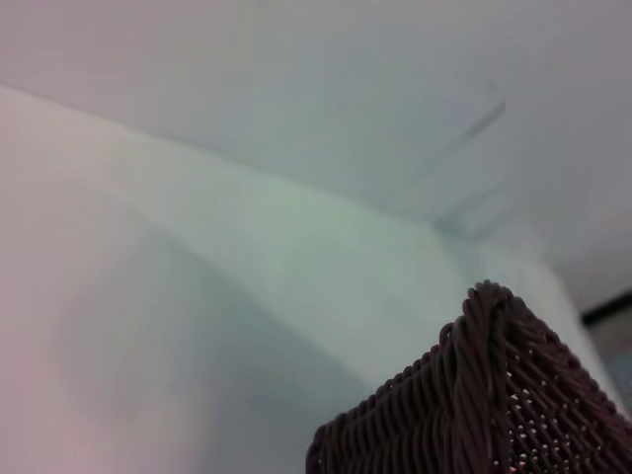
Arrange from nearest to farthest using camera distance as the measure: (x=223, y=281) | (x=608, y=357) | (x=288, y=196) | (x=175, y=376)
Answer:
1. (x=175, y=376)
2. (x=223, y=281)
3. (x=288, y=196)
4. (x=608, y=357)

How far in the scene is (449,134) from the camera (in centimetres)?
54.0

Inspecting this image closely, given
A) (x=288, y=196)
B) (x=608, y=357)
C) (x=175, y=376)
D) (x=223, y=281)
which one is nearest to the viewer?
(x=175, y=376)

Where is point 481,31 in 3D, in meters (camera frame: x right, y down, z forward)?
(0.123, -0.150, 0.436)

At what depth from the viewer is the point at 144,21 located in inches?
14.02

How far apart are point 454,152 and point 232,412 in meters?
0.33

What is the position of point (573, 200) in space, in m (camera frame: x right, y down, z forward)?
(0.315, -0.046, 0.726)

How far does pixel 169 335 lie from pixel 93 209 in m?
0.09

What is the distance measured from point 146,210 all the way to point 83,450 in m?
0.16

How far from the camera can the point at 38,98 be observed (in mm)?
382

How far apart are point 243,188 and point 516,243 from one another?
45.3 centimetres

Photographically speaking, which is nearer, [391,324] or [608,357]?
[391,324]

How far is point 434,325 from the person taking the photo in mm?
581

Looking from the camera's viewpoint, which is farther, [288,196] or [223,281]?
[288,196]

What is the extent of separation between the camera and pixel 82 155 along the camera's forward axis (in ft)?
1.26

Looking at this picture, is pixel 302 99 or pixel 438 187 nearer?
pixel 302 99

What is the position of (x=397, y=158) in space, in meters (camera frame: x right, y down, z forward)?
(0.081, -0.075, 0.552)

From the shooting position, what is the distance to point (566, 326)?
2.744 feet

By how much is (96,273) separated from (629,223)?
2.451ft

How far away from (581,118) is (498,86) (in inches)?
4.82

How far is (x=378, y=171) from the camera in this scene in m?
0.56

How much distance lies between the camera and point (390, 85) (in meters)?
0.46

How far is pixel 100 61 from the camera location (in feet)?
1.22
